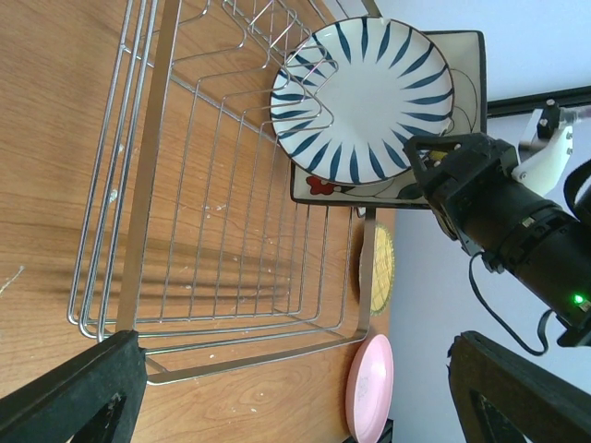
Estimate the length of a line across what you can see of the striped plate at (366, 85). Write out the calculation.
True span ≈ 19.6 cm
Opposite edges: (298, 164), (424, 35)
Span in pixels = sqrt((424 - 298)^2 + (164 - 35)^2) = 180 px
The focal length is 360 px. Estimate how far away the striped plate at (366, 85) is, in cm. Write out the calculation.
Distance from the camera = focal length * true span / span in pixels = 360 * 19.6 / 180 = 39.2 cm
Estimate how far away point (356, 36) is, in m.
0.419
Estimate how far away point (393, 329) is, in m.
0.865
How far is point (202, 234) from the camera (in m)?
0.354
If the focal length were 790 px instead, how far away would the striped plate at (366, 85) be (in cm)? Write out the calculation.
Distance from the camera = focal length * true span / span in pixels = 790 * 19.6 / 180 = 86.0 cm
